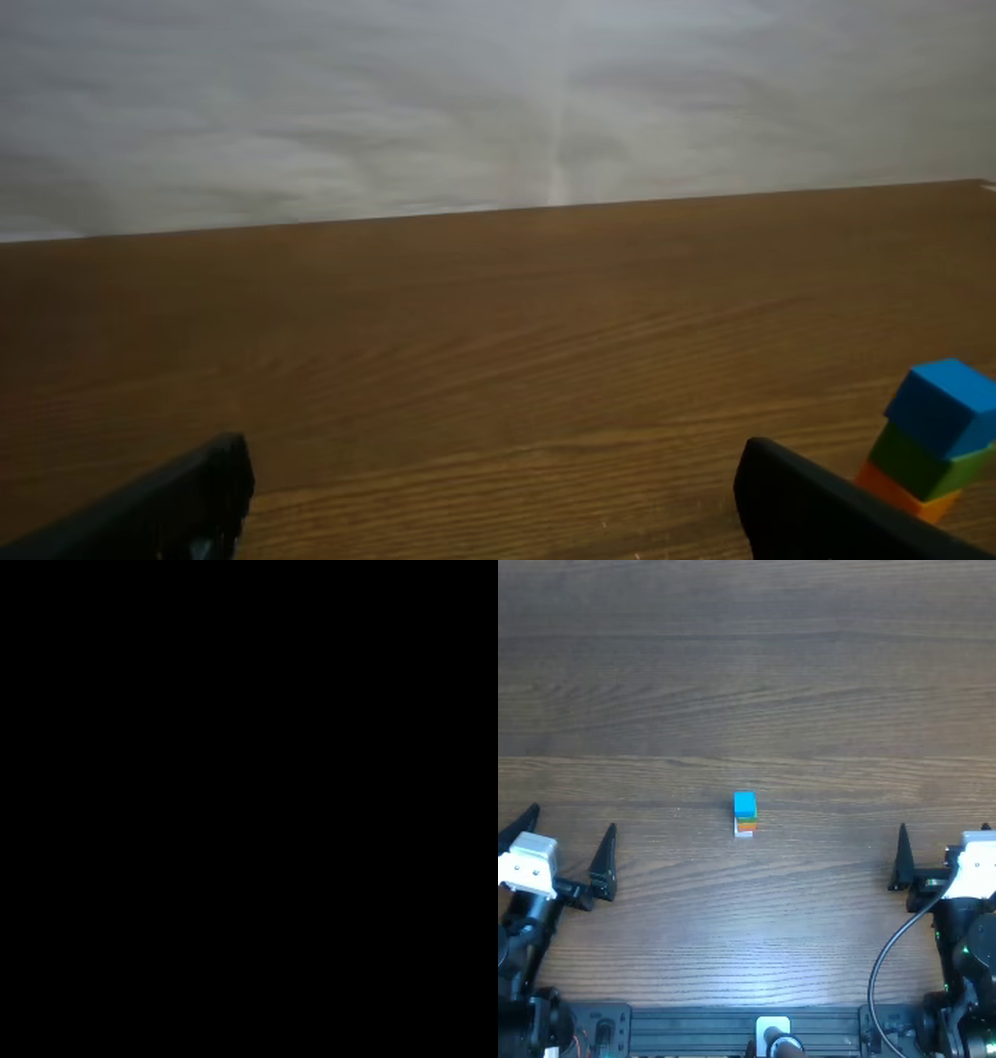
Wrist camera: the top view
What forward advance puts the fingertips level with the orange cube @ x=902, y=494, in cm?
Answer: 10
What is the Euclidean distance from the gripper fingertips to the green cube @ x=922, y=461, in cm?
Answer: 22
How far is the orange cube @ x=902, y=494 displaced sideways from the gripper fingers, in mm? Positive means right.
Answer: +179
